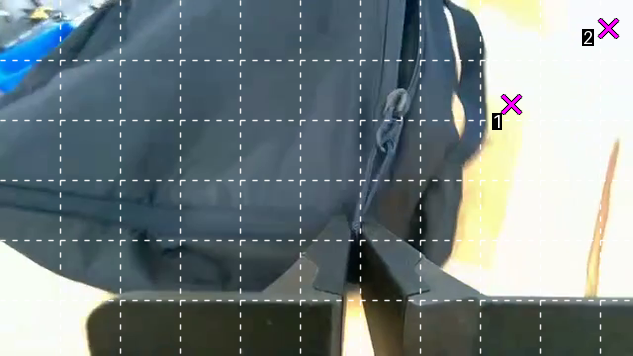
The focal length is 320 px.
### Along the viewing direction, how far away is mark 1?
26.4 cm

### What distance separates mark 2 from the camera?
29.3 cm

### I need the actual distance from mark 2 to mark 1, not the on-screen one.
13.6 cm

